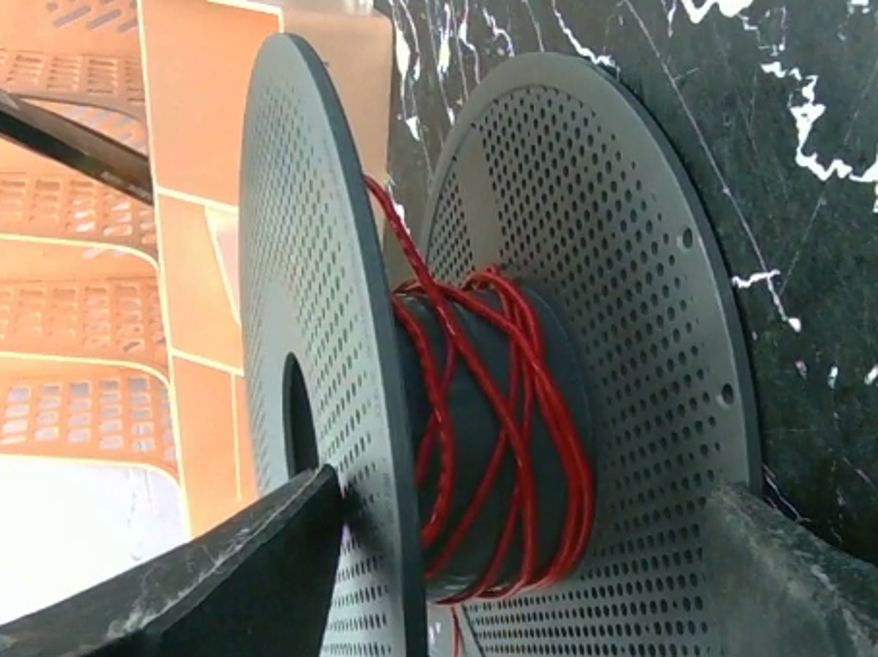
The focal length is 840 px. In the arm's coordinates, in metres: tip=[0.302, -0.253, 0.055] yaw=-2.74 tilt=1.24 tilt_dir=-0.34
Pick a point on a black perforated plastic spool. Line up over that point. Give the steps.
Black perforated plastic spool: pixel (565, 203)
Spot straight below the gripper: (516, 493)
Gap right in the picture ≈ -0.053 m, after correcting for the viewing angle (in raw pixels, the point is right of the landing spot)
Gap up in the picture ≈ 0.053 m
Picture right, in the arm's axes = (cos(yaw), sin(yaw)) = (cos(-2.74), sin(-2.74)) = (-0.920, -0.391)
Picture up, in the arm's axes = (-sin(yaw), cos(yaw)) = (0.391, -0.920)
Move = gap right × picture right + gap up × picture up = -0.053 × (-0.920, -0.391) + 0.053 × (0.391, -0.920) = (0.069, -0.028) m
Target = tip + move = (0.302, -0.253) + (0.069, -0.028) = (0.371, -0.281) m
Length of the move = √(0.069² + (-0.028)²) = 0.074 m
Lined up before the move (within 0.02 m)? 0.074 ≥ 0.02, so no
